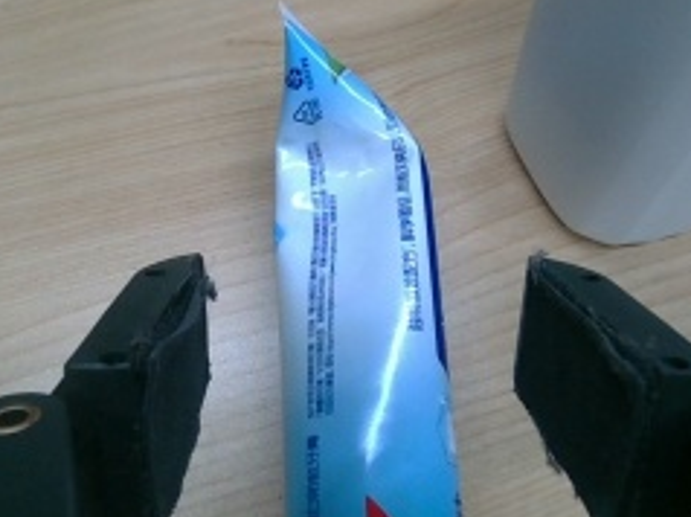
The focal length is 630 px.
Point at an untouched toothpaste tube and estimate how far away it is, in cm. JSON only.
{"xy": [375, 506], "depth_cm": 13.1}
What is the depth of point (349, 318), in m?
0.153
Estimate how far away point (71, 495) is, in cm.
5.7
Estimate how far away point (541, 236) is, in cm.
19.8
